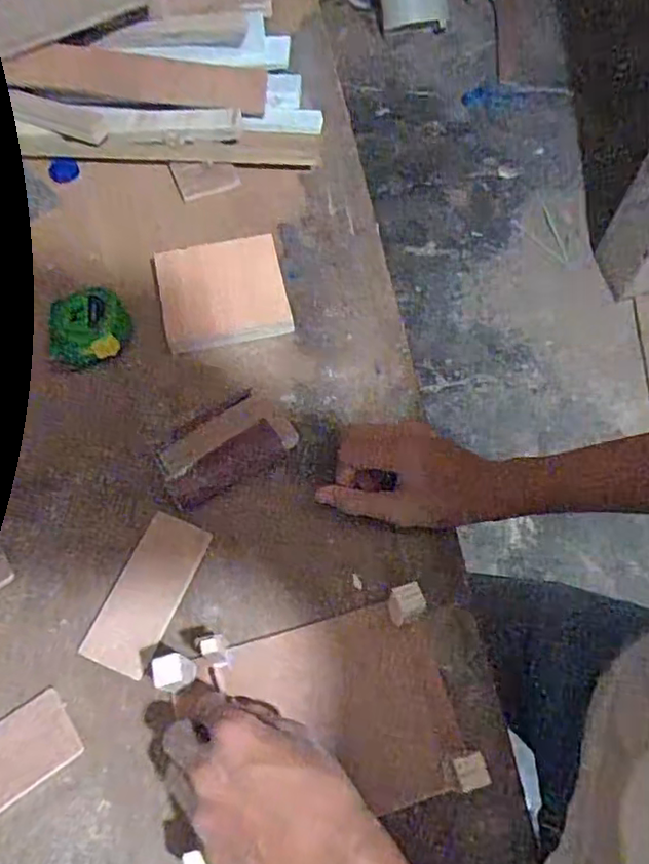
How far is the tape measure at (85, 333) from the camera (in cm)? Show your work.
Opposite edges: (48, 328), (132, 328)
Actual span ~ 7.6 cm
Span in pixels = 132 - 48 = 84 px
Focal length ~ 620 px
Depth = focal length * actual span / span in pixels = 620 * 7.6 / 84 = 56.1 cm
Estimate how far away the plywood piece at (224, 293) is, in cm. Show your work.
Opposite edges: (160, 305), (284, 282)
Actual span ~ 12.1 cm
Span in pixels = sqrt((284 - 160)**2 + (305 - 282)**2) = 126 px
Depth = focal length * actual span / span in pixels = 620 * 12.1 / 126 = 59.5 cm
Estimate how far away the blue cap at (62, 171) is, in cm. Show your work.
Opposite edges: (48, 171), (80, 171)
Actual span ~ 3.5 cm
Span in pixels = 80 - 48 = 32 px
Depth = focal length * actual span / span in pixels = 620 * 3.5 / 32 = 67.8 cm
